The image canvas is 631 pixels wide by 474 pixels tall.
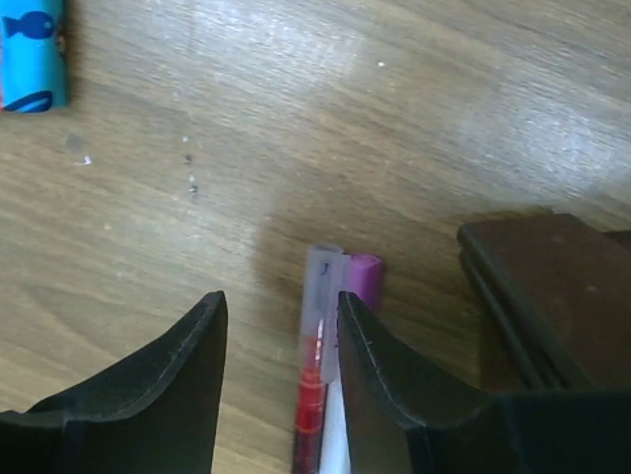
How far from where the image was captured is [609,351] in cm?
8.4

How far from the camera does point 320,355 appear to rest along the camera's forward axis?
176 mm

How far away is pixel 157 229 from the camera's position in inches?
6.86

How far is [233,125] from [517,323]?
10.1cm

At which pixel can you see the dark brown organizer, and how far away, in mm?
(590,302), 102 mm

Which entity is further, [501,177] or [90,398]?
[501,177]

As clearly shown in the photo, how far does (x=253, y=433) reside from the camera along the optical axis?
19.1cm

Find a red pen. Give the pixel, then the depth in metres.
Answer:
(312, 448), 0.182 metres

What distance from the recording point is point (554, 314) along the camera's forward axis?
0.326 ft

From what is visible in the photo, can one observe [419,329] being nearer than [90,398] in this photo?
No

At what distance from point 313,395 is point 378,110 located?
9.6cm

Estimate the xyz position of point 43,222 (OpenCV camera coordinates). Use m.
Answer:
(-0.095, -0.005, 0.178)

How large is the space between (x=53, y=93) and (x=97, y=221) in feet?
0.144

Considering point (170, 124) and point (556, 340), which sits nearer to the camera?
point (556, 340)

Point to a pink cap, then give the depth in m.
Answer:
(362, 275), 0.165 m

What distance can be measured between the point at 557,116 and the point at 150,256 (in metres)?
0.137

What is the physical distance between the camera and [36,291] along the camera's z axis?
185 mm

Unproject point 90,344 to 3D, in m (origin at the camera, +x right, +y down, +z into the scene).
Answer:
(-0.083, 0.039, 0.188)

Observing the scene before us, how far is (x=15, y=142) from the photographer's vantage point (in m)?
0.171

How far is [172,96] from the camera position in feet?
0.534
